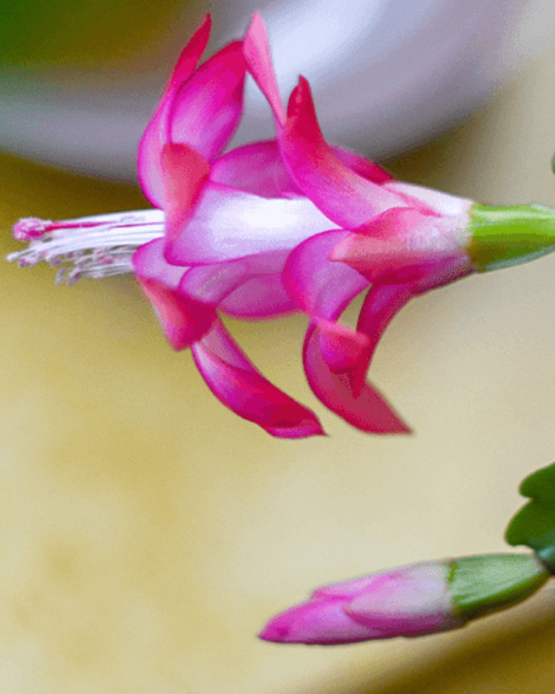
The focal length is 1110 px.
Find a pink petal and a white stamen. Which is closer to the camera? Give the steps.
Pink petal: pixel (162, 118), depth ≈ 14.0 cm
White stamen: pixel (87, 243), depth ≈ 16.5 cm
Compare the depths: 14.0 < 16.5
Closer: pink petal
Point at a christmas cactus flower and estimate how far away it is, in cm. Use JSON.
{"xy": [408, 600], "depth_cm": 16.0}
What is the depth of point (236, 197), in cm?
14.2
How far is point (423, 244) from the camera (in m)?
0.142
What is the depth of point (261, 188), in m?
0.149
